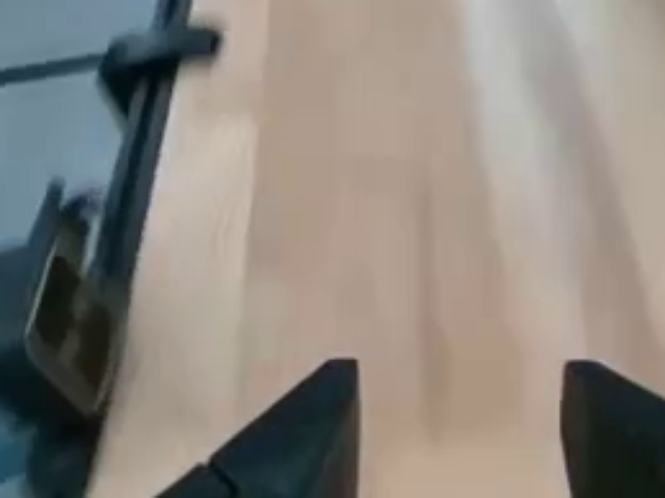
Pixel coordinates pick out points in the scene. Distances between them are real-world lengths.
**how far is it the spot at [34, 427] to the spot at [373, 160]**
About 16.0 centimeters

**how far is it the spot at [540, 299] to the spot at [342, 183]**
About 9.8 centimeters

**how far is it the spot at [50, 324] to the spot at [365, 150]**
About 14.7 centimeters

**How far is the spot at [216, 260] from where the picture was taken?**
About 32.1 centimeters

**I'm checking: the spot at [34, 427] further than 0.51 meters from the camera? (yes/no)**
No

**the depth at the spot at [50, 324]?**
About 25.7 centimeters

